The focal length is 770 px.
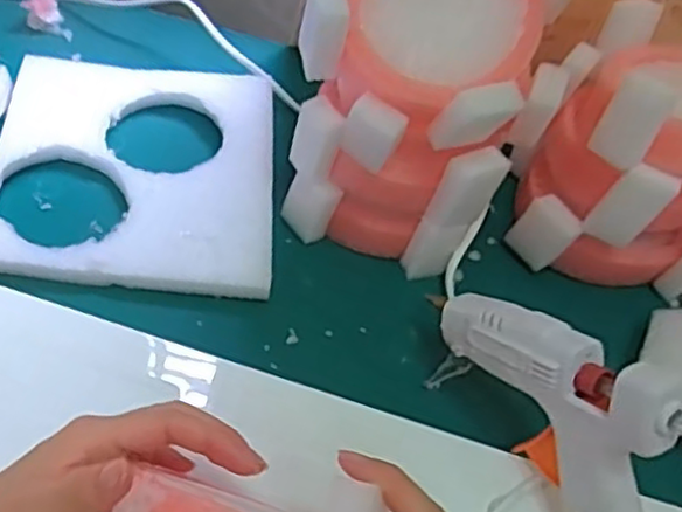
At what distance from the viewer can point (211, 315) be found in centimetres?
43.8

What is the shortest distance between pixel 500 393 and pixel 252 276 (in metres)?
0.148

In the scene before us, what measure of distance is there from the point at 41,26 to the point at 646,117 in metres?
0.399

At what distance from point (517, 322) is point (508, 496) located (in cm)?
9.1

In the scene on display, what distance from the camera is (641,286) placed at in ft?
1.721

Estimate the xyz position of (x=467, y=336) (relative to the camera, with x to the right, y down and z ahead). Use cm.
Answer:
(5.8, 4.1, 40.4)

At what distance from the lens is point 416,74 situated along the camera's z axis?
16.09 inches

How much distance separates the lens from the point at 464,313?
1.332 feet

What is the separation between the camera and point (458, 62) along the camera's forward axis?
0.415 metres

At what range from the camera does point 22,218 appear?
1.439ft

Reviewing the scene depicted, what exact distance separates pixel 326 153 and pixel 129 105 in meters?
0.155

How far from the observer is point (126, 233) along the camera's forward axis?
0.439 metres

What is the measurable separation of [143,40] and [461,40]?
0.857ft

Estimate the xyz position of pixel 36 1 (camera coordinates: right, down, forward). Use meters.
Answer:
(-0.226, -0.190, 0.548)

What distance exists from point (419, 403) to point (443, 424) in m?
0.017

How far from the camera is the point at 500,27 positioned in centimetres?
42.2

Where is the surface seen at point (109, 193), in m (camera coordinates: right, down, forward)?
(-0.148, -0.040, 0.473)

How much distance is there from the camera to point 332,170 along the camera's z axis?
17.91 inches
